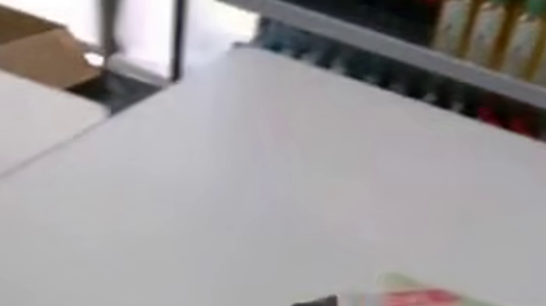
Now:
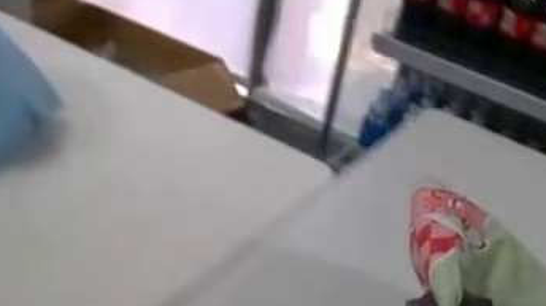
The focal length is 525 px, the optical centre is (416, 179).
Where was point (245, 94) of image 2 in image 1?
[99, 63]
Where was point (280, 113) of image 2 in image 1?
[143, 81]
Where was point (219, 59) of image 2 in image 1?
[62, 26]
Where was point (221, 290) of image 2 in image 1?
out of view
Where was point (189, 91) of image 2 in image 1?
[30, 64]
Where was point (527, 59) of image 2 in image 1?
out of view
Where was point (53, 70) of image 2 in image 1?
out of view
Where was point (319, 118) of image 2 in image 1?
hidden
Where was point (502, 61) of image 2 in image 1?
[352, 2]
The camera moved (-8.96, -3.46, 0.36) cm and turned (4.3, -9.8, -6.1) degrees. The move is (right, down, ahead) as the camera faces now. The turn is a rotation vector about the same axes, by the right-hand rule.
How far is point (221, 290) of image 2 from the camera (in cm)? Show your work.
Match in image 1: out of view, so can't triangulate
Depth ≈ 31.4 cm
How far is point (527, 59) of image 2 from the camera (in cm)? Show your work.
Match in image 1: out of view, so can't triangulate
Depth ≈ 106.5 cm
